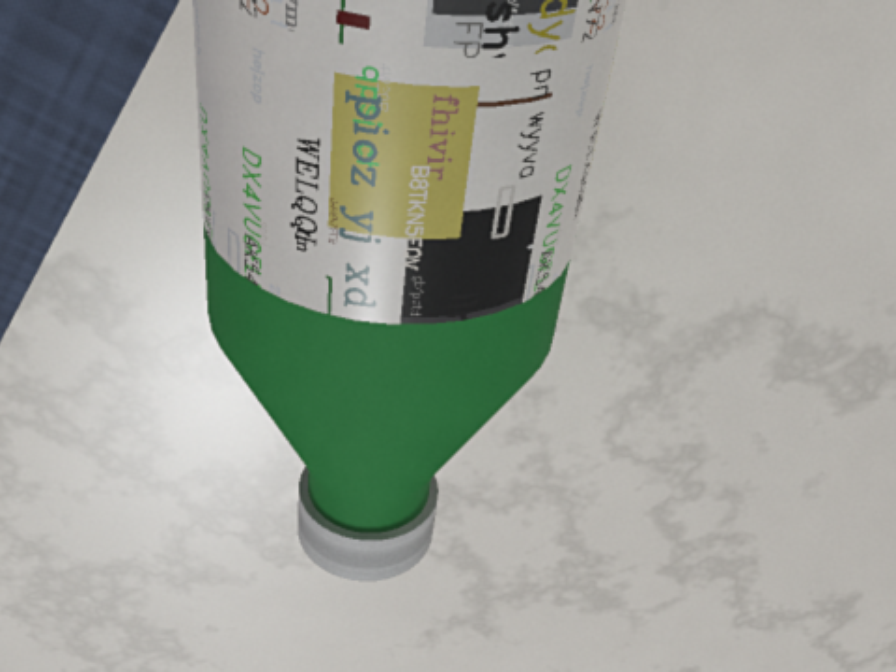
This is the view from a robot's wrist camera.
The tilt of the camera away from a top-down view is 38°.
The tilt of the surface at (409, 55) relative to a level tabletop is 3°.
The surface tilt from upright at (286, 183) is 60°.
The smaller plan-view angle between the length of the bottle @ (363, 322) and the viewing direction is 8°.
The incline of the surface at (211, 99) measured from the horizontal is 61°.
